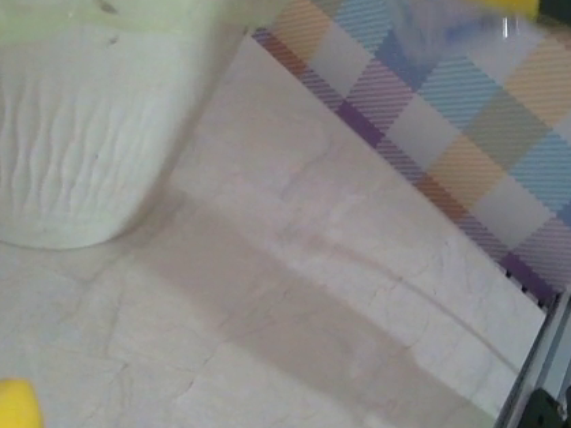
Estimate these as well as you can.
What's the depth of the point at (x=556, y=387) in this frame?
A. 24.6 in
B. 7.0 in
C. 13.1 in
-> A. 24.6 in
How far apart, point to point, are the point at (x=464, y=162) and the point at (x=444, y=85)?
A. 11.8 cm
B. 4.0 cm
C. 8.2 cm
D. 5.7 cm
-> A. 11.8 cm
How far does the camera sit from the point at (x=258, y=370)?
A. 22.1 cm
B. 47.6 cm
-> B. 47.6 cm
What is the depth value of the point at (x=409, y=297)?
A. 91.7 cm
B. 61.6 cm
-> B. 61.6 cm
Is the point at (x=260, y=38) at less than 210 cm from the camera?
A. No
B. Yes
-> B. Yes
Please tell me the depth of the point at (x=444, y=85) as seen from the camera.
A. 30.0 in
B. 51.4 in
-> A. 30.0 in
